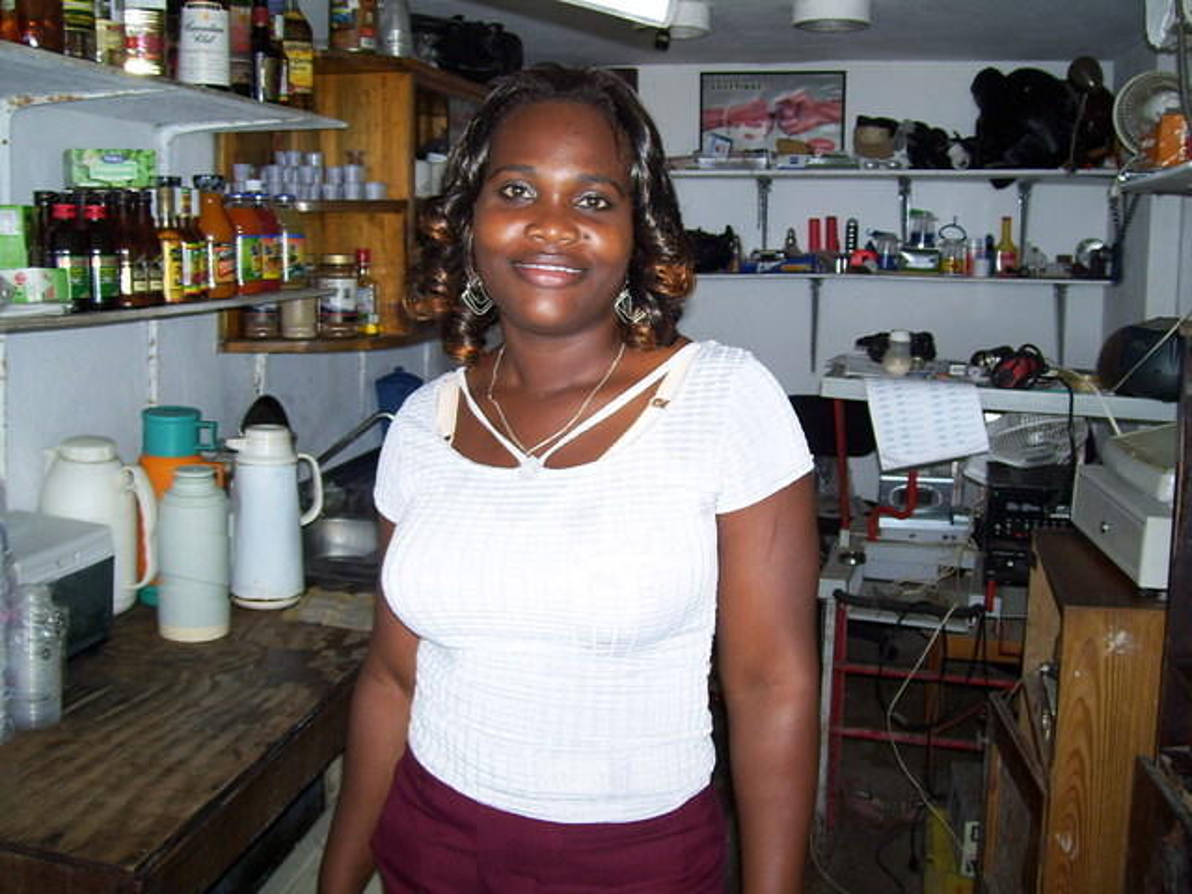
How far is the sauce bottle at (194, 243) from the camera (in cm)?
182.2
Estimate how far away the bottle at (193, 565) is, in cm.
190.0
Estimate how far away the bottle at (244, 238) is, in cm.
232.5
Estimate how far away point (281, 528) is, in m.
2.028
